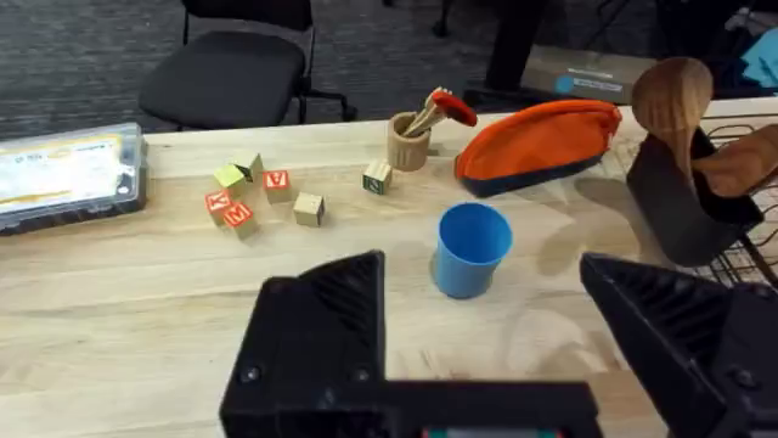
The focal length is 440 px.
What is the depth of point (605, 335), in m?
0.500
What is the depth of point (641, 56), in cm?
223.3
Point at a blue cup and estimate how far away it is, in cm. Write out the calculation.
Location: (472, 248)
Opposite edges: (465, 299), (479, 202)
Apparent size = sqrt((479 - 465)^2 + (299 - 202)^2) = 98 px
Physical size ≈ 11.4 cm
Depth = focal length * physical size / apparent size = 440 * 11.4 / 98 = 51.2 cm
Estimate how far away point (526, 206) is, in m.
0.600
